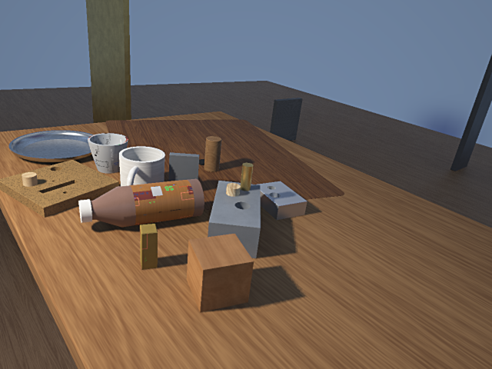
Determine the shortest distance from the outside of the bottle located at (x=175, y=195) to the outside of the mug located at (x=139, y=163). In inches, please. About 0.5 inches
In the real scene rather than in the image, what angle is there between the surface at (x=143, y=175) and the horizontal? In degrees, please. About 89°
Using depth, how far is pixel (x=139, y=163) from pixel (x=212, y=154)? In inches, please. About 6.8 inches
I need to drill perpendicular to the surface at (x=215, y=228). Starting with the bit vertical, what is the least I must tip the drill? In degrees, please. About 90°
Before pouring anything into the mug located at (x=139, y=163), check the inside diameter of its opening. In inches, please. About 2.5 inches
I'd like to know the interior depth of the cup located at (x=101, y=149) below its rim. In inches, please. About 2.2 inches
